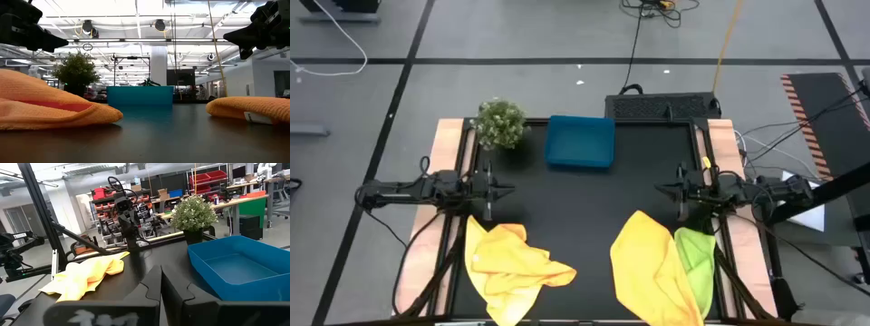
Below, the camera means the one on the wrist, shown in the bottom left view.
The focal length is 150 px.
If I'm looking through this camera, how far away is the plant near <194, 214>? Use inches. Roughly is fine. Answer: around 22 in
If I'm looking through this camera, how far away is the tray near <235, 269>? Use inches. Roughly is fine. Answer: around 17 in
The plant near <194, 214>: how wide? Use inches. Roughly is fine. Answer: around 6 in
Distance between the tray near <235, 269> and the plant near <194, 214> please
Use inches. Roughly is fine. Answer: around 9 in
